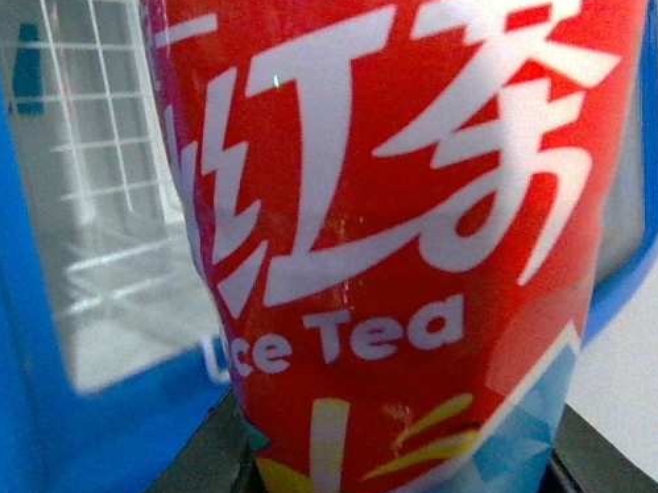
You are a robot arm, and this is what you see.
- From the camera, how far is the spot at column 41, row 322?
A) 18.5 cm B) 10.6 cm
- A)
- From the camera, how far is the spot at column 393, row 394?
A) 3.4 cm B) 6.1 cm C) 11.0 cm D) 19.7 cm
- B)
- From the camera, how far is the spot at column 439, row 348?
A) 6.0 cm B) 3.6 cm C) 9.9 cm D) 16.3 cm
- A)
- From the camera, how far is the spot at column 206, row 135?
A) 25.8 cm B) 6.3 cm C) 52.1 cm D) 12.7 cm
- B)
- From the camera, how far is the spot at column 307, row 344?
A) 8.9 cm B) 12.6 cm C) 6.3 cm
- C)
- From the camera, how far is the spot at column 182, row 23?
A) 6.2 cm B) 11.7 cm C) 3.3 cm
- A)
